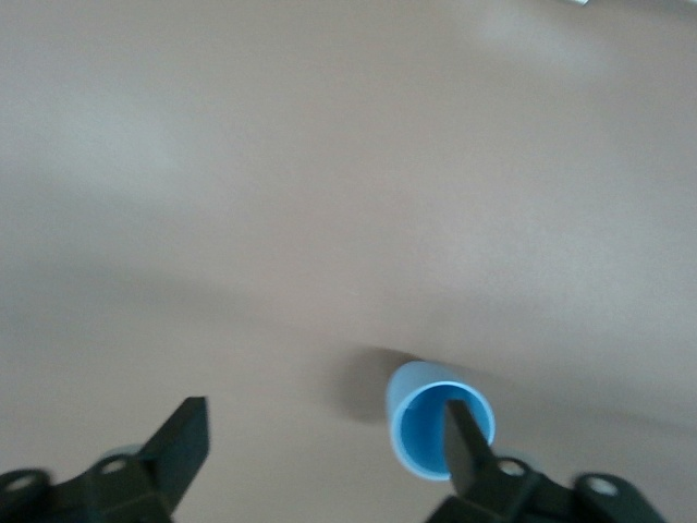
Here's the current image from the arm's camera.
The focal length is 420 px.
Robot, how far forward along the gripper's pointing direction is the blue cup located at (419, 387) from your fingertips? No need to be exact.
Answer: Looks like 15 cm.
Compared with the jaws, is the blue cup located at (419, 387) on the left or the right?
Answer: The answer is right.
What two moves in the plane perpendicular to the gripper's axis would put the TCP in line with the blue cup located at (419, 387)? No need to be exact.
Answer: Move the gripper 6 cm right and 4 cm down.
